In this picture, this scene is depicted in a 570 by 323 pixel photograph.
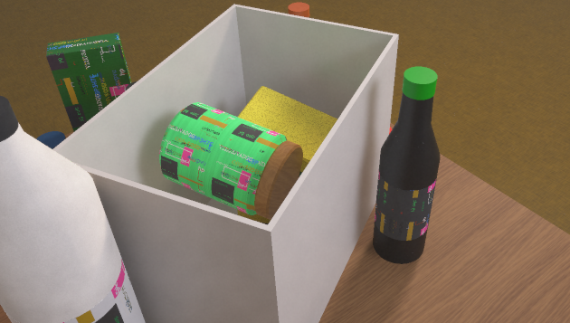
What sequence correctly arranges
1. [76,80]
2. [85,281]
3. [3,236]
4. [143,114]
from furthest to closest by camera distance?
[76,80]
[143,114]
[85,281]
[3,236]

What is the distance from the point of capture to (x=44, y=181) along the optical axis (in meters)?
0.349

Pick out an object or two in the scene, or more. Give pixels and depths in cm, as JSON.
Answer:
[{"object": "jar", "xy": [230, 159], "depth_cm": 49.0}, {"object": "bottle", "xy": [407, 173], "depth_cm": 52.3}]

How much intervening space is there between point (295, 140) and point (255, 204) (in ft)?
0.328

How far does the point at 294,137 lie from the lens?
56.8 cm

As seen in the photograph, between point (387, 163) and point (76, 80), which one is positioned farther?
point (76, 80)

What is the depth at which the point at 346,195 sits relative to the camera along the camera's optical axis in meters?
0.536

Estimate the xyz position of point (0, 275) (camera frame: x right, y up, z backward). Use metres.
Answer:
(-0.182, -0.073, -0.360)

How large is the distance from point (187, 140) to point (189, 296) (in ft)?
0.452

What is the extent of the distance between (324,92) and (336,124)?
0.207m

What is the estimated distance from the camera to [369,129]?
1.815 ft

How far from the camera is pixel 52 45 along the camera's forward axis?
0.676 metres

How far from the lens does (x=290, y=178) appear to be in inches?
20.72

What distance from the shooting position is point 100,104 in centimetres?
71.7

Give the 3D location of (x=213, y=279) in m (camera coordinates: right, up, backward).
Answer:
(-0.057, -0.093, -0.438)

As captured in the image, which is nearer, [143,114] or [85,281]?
[85,281]

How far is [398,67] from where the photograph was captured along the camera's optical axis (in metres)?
2.307

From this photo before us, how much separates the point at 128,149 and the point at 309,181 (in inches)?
7.89
